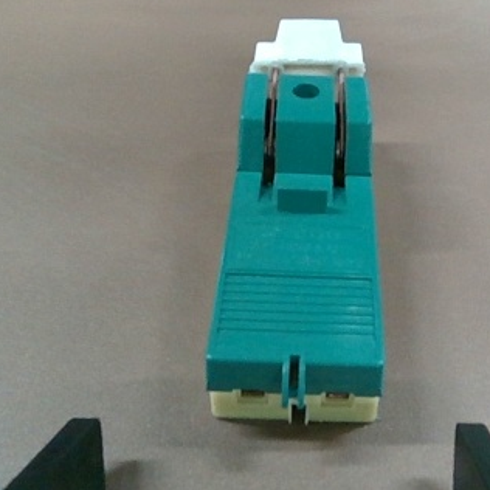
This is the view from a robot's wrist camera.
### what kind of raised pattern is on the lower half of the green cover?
horizontal ridged lines

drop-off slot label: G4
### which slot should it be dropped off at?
slot G4

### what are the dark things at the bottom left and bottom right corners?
they look like the tips of the gripper's fingers.

### To pick up the switch at pixel (296, 272), how wide is it across in cm? Just the number.
4.3

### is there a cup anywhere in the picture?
no, there's no cup in view.

### Need depth of the switch at pixel (296, 272) from the camera. [cm] Just the number.
16.1

